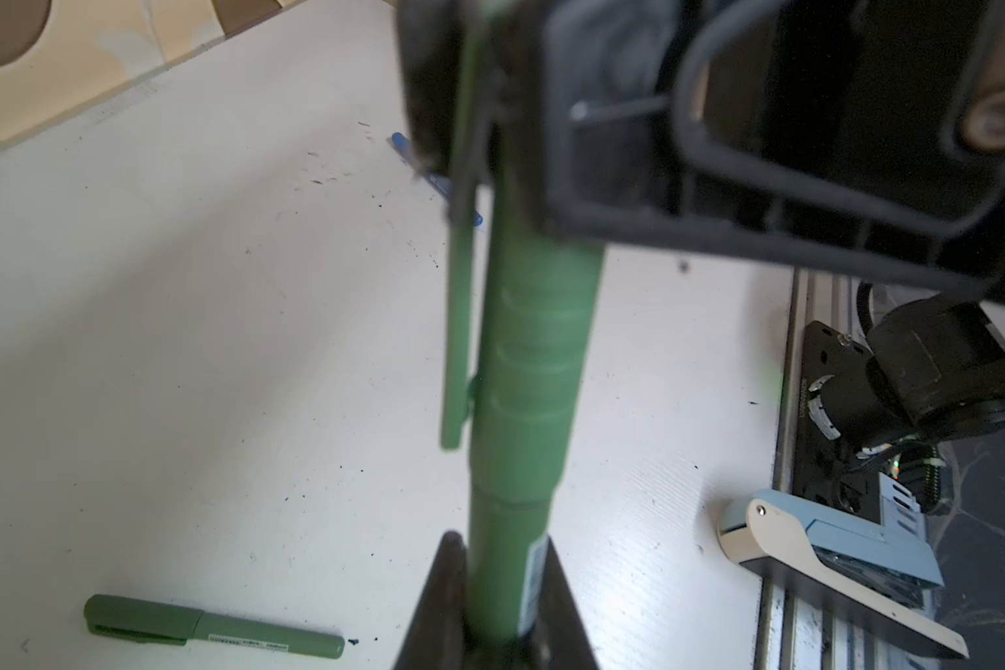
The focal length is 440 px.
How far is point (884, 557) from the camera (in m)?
0.311
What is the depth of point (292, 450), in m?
0.304
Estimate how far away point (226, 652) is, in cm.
24.5
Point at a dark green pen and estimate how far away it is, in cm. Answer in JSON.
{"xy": [119, 617], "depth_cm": 23.7}
